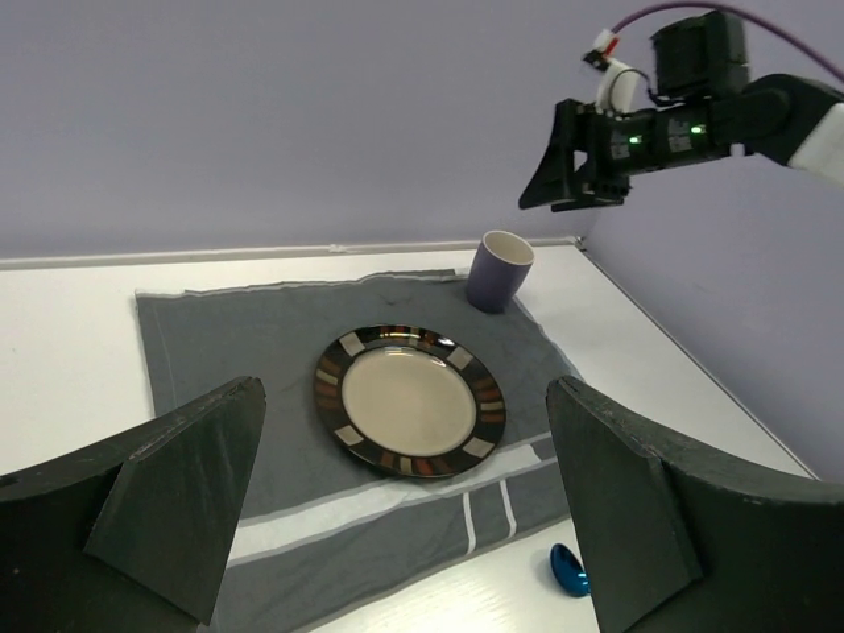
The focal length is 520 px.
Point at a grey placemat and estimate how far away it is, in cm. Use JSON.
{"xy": [335, 533], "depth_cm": 45.9}
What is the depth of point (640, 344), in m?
0.830
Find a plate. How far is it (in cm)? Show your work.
Location: (405, 396)
Edges: (314, 377), (504, 425)
Size in pixels = √((504 - 314)² + (425 - 377)²) = 196 px
Real size ≈ 22.1 cm
Depth = focal length × real size / size in pixels = 520 × 22.1 / 196 = 58.6 cm
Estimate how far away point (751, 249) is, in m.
0.800
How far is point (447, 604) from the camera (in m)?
0.444
